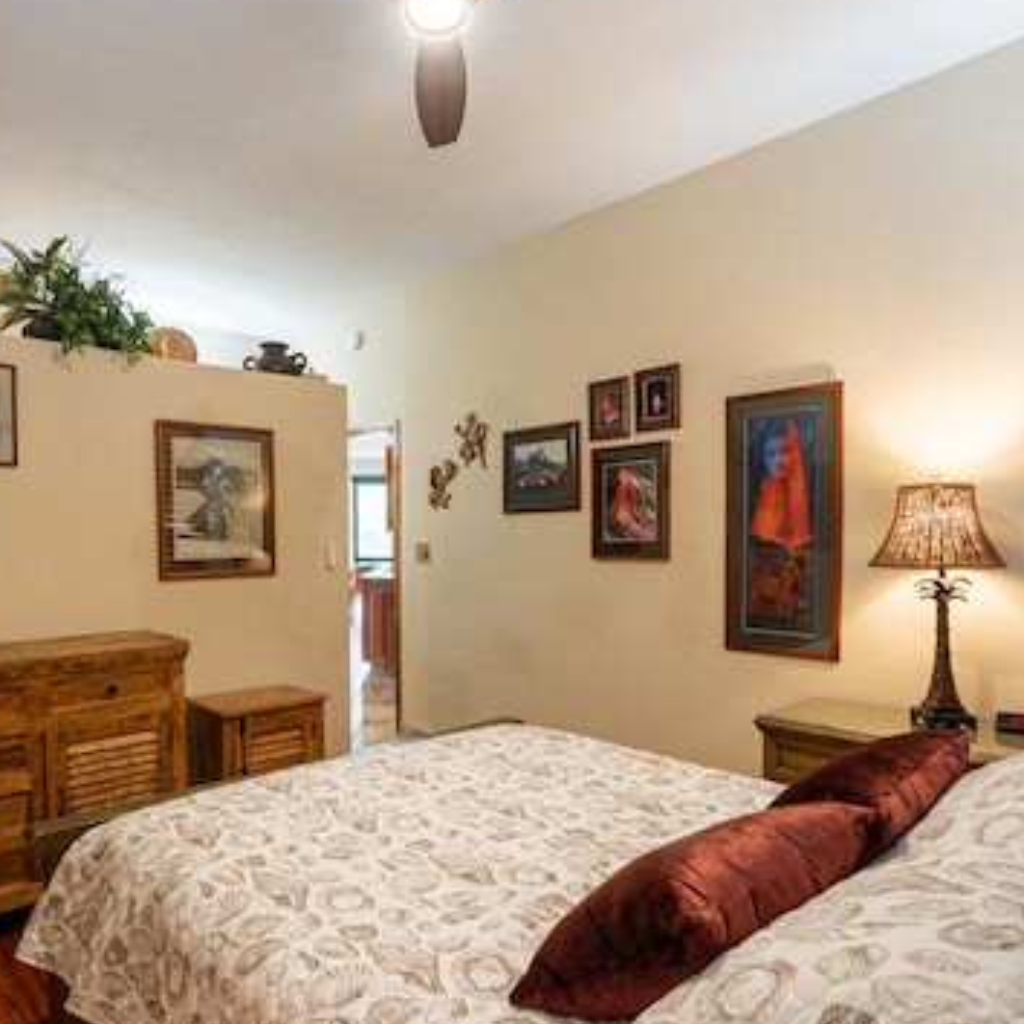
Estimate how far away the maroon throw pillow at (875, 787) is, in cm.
128.9
